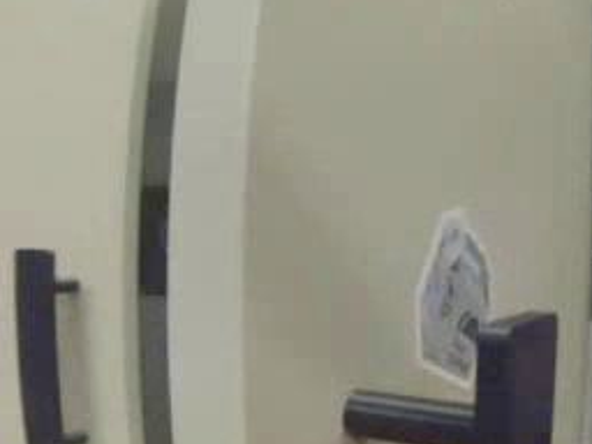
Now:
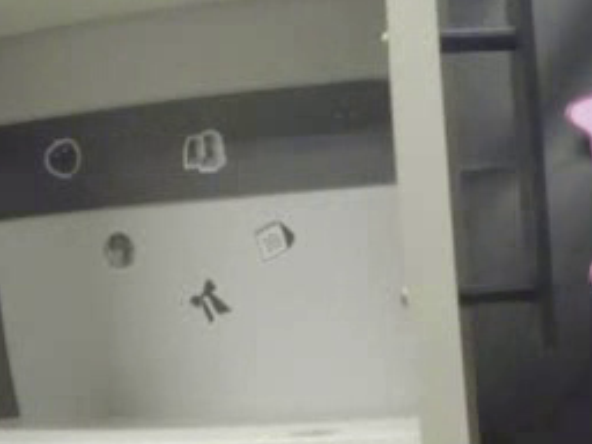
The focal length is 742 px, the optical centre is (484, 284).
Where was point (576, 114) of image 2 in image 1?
out of view
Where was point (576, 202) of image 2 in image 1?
out of view
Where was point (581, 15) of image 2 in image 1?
out of view
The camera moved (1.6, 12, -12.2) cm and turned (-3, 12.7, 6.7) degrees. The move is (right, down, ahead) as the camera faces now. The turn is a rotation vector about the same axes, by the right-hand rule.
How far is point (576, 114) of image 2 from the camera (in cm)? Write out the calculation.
Match in image 1: out of view, so can't triangulate
Estimated depth ≈ 99.8 cm
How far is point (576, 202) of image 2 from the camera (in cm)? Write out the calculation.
Match in image 1: out of view, so can't triangulate
Estimated depth ≈ 102.0 cm
